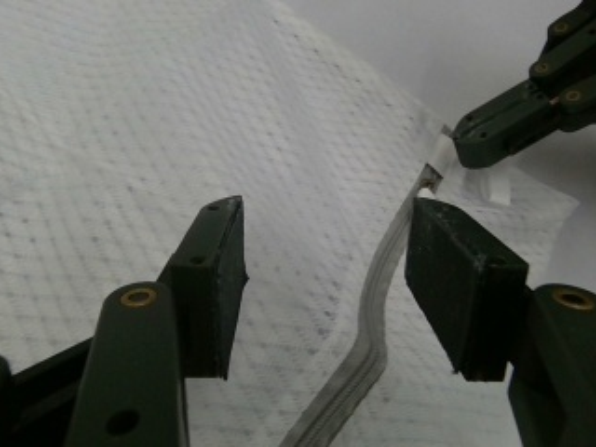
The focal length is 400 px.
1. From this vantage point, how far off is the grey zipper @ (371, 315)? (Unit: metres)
Looks like 0.158 m.
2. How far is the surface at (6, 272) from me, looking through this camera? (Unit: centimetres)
The depth is 12.1 cm.
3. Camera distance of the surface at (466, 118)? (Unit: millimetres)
Approximately 194 mm.
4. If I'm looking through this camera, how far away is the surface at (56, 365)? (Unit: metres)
0.064 m or so.
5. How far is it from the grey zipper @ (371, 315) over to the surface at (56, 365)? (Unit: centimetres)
Estimated: 11.6 cm.
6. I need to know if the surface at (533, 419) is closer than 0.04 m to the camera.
No
